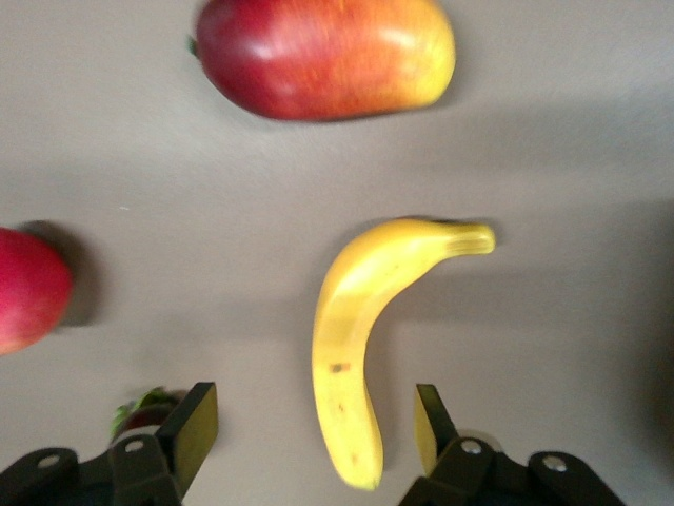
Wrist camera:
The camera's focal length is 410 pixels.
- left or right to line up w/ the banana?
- right
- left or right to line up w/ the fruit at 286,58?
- left
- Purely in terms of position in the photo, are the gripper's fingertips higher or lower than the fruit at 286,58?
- lower
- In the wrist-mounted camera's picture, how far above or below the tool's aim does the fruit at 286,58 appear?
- up by 14.5 centimetres
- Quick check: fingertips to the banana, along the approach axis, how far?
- 5.6 centimetres
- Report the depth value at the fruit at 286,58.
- 17.1 centimetres
